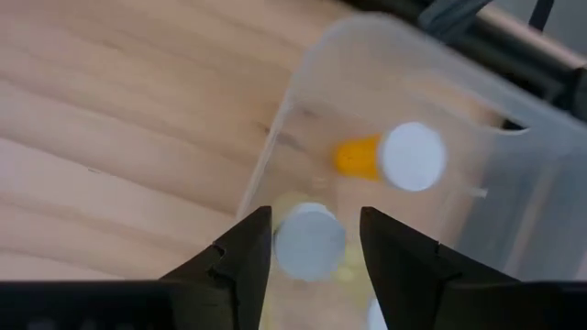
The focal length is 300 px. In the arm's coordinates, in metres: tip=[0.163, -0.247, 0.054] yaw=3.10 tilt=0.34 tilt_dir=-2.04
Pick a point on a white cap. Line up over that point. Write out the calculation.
White cap: at (308, 238)
Spot straight below the gripper: (321, 216)
Offset right in the image ≈ -0.005 m
Offset up in the image ≈ -0.008 m
Image right, in the arm's axes = (cos(yaw), sin(yaw)) = (cos(3.10), sin(3.10)) = (-0.999, 0.042)
Image up, in the arm's axes = (-sin(yaw), cos(yaw)) = (-0.042, -0.999)
Move = offset right * image right + offset up * image up = -0.005 * (-0.999, 0.042) + (-0.008) * (-0.042, -0.999) = (0.005, 0.008) m
New position = tip + move = (0.163, -0.247) + (0.005, 0.008) = (0.168, -0.239) m
Distance to move = sqrt(0.005^2 + 0.008^2) = 0.009 m
Lined up before moving (within 0.02 m)? 0.009 < 0.02, so yes
